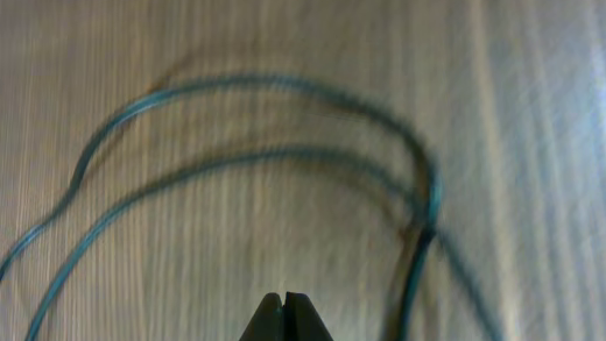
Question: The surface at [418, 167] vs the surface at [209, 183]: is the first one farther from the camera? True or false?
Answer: false

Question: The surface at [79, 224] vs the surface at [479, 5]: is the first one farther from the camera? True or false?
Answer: true

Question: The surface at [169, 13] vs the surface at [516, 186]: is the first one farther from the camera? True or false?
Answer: true

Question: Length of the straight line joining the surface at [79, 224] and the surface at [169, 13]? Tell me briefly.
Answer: Looks like 99 mm.

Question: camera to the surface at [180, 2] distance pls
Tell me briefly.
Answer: It's about 156 mm away.

